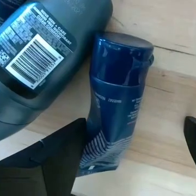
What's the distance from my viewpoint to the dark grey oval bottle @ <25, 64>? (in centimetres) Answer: Around 9 cm.
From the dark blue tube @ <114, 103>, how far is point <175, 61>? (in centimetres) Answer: Around 4 cm.
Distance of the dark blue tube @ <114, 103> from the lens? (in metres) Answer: Around 0.08 m.
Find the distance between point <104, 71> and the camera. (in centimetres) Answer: Around 8 cm.
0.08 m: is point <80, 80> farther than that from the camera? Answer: Yes.
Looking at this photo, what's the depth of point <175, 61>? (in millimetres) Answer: Around 91 mm.
